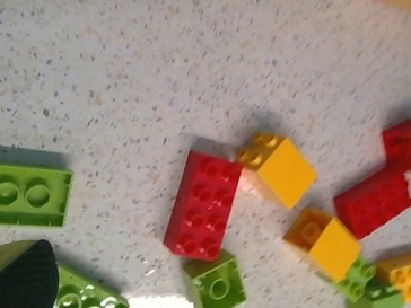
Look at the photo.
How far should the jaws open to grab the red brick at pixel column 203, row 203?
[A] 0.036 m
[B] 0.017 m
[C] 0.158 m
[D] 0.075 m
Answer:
[A] 0.036 m
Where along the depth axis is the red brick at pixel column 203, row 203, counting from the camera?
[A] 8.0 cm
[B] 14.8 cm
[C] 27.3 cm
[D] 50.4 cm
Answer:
[C] 27.3 cm
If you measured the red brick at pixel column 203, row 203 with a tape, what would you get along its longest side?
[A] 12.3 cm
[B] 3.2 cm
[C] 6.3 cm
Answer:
[C] 6.3 cm
